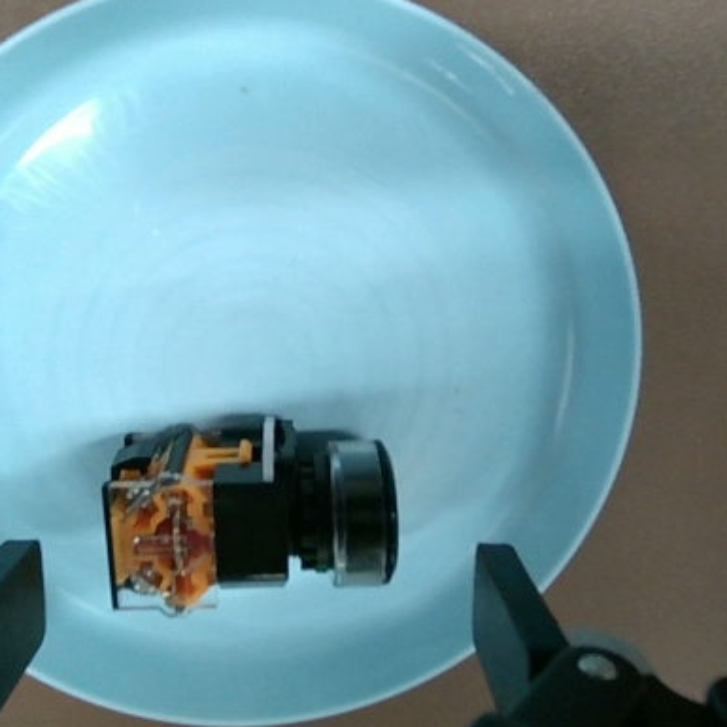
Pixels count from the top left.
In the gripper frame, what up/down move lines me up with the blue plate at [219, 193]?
up 8.8 centimeters

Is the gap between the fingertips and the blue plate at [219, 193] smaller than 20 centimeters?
yes

